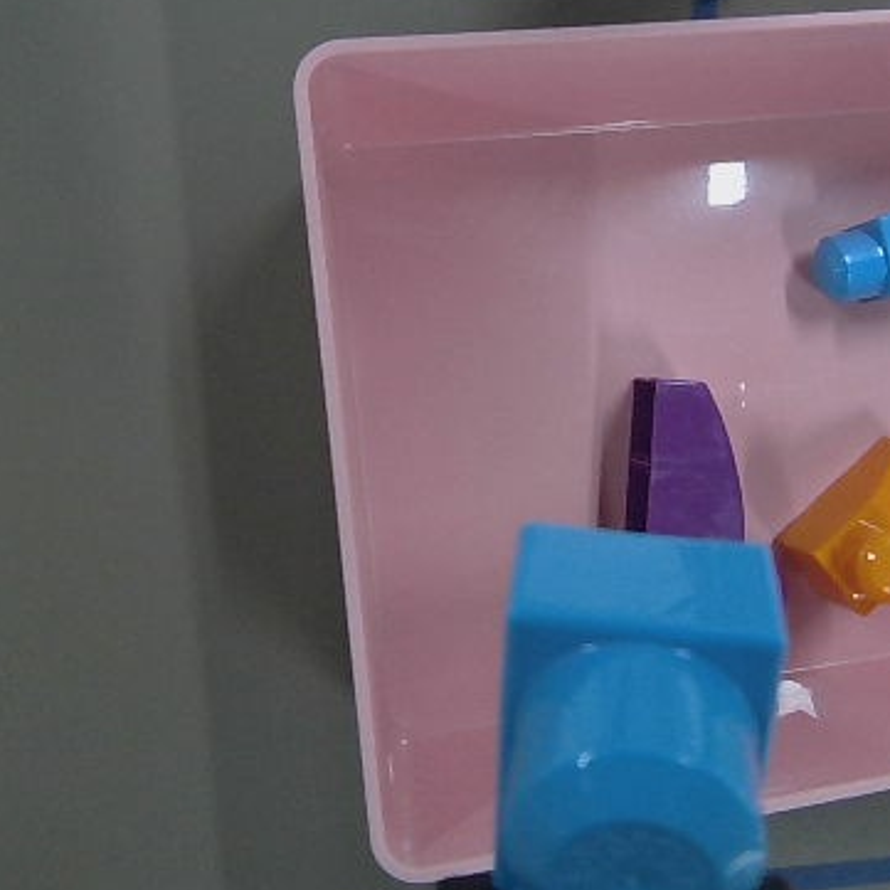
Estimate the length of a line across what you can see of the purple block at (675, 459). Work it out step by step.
Physical span: about 3.8 cm
Edge pixels: (629, 459), (733, 459)
Apparent span = 733 - 629 = 104 px
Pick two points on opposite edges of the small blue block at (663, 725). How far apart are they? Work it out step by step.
Physical span: about 3.4 cm
Edge pixels: (503, 712), (768, 734)
Apparent span = sqrt((768 - 503)^2 + (734 - 712)^2) = 266 px
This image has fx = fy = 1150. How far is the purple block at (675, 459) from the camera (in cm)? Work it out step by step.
Distance = focal length * physical span / apparent span = 1150 * 3.8 / 104 = 42.0 cm
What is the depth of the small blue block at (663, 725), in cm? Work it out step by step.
Distance = focal length * physical span / apparent span = 1150 * 3.4 / 266 = 14.7 cm
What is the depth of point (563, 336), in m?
0.443
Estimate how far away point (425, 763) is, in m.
0.402
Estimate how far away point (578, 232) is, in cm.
44.7
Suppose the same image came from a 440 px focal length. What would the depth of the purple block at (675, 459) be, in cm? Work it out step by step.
Distance = focal length * physical span / apparent span = 440 * 3.8 / 104 = 16.1 cm
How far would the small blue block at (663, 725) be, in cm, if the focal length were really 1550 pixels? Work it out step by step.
Distance = focal length * physical span / apparent span = 1550 * 3.4 / 266 = 19.8 cm
